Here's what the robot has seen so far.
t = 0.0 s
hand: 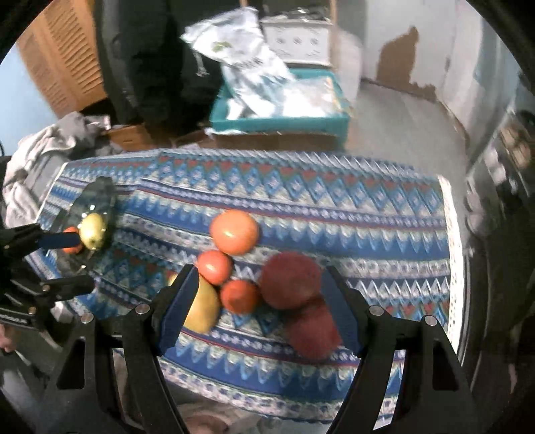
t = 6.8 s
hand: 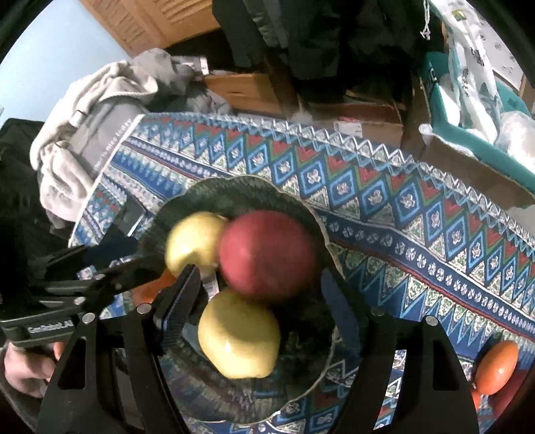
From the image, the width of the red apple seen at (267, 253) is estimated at seven centimetres.
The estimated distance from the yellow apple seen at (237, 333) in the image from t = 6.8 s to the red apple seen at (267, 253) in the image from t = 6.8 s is six centimetres.
